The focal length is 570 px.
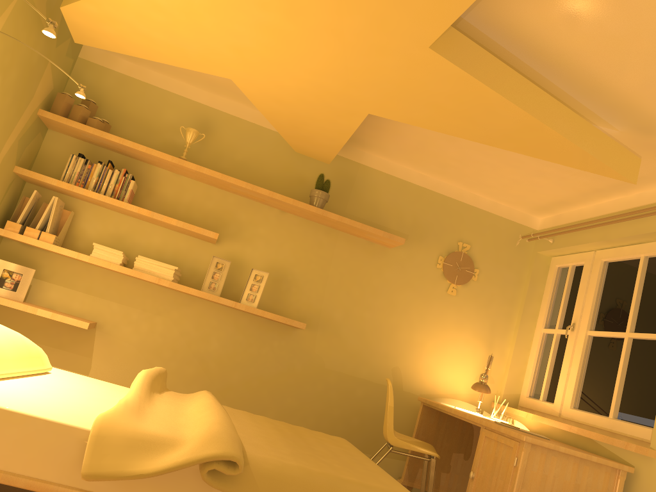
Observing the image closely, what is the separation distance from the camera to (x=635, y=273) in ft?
12.2

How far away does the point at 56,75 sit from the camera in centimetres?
375

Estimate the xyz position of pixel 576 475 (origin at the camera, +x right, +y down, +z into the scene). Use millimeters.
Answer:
(1304, 1200, 2976)

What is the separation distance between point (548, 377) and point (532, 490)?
1483 mm

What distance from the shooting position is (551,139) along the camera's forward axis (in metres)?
2.85

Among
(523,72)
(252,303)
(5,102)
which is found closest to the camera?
(523,72)

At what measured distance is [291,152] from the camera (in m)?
4.32

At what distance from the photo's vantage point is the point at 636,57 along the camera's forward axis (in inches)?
96.1

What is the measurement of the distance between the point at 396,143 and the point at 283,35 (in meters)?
1.66

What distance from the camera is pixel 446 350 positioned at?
14.6 feet

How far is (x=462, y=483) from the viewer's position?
417 cm

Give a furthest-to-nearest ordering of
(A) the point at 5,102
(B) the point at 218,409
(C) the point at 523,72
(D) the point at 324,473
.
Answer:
1. (A) the point at 5,102
2. (C) the point at 523,72
3. (B) the point at 218,409
4. (D) the point at 324,473

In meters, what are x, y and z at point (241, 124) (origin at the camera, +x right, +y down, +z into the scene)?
(-0.65, -0.91, 4.25)

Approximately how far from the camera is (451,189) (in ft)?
15.1

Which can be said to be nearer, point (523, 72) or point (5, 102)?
point (523, 72)

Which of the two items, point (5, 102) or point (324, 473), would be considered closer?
point (324, 473)

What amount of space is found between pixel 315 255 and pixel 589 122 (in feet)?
6.92

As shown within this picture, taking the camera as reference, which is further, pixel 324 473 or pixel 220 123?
pixel 220 123

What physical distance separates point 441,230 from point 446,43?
2.27 metres

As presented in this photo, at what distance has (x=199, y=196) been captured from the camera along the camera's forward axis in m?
4.12

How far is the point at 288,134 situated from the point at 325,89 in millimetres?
859

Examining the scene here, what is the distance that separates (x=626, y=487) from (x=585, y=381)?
0.89m

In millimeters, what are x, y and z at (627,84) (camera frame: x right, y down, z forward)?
(1393, -749, 2643)
